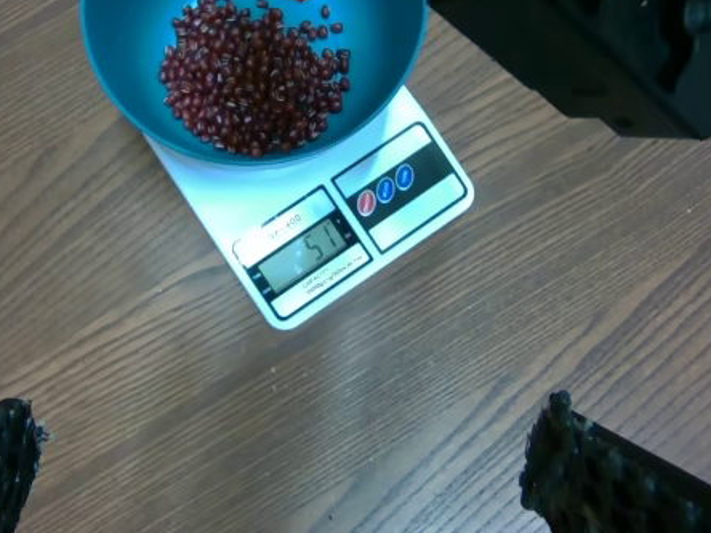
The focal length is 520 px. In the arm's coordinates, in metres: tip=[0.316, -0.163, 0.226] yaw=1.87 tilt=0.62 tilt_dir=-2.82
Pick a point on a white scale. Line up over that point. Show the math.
White scale: at (306, 252)
Where the gripper would land: (294, 362)
Offset right in the image ≈ 0.006 m
Offset up in the image ≈ 0.066 m
Image right, in the arm's axes = (cos(yaw), sin(yaw)) = (cos(1.87), sin(1.87)) = (-0.295, 0.956)
Image up, in the arm's axes = (-sin(yaw), cos(yaw)) = (-0.956, -0.295)
Move = offset right × image right + offset up × image up = 0.006 × (-0.295, 0.956) + 0.066 × (-0.956, -0.295) = (-0.065, -0.014) m
Target = tip + move = (0.316, -0.163) + (-0.065, -0.014) = (0.251, -0.177) m
Distance to move = √((-0.065)² + (-0.014)²) = 0.066 m
Lined up to begin with (within 0.02 m)? 0.066 ≥ 0.02, so no
